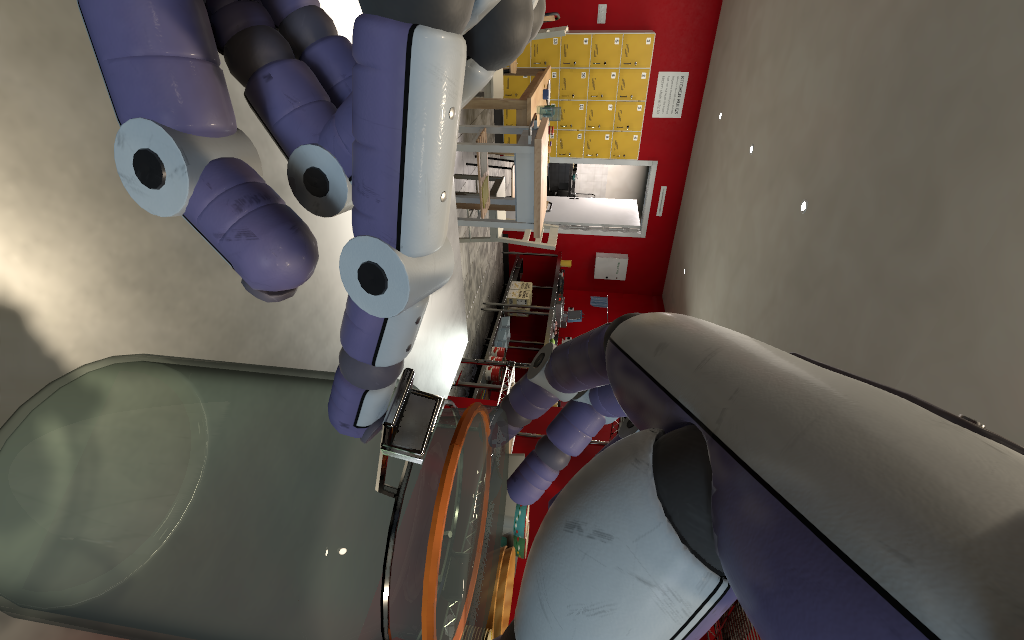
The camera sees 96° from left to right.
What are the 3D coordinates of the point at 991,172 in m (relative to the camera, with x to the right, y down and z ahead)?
(1.560, -0.480, 1.516)

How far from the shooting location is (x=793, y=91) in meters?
3.05

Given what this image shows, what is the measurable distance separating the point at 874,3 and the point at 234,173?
10.366 ft

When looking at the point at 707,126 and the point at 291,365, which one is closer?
the point at 291,365

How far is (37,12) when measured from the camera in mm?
155

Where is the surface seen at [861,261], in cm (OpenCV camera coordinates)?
(163.2, -27.3, 217.5)

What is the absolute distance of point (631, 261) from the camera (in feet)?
22.58

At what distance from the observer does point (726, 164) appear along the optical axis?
4.38 m

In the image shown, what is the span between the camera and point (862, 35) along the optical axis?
231.0cm

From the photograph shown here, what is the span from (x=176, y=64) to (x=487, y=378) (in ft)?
16.07

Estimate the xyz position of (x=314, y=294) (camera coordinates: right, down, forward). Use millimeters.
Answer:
(-141, -18, 332)

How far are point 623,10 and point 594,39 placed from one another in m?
0.53

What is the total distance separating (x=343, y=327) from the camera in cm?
10.4

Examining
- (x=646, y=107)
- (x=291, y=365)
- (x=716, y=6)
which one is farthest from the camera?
(x=646, y=107)

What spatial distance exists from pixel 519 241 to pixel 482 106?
1.14m

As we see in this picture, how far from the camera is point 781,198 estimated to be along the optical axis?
3.11 meters

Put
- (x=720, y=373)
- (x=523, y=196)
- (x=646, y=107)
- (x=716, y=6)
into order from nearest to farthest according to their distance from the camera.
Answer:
1. (x=720, y=373)
2. (x=523, y=196)
3. (x=716, y=6)
4. (x=646, y=107)

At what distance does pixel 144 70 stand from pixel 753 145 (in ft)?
14.26

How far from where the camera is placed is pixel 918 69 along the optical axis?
1893mm

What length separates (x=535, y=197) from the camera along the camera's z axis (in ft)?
9.94

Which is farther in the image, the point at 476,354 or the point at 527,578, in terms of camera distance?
the point at 476,354

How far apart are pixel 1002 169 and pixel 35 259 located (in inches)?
87.10
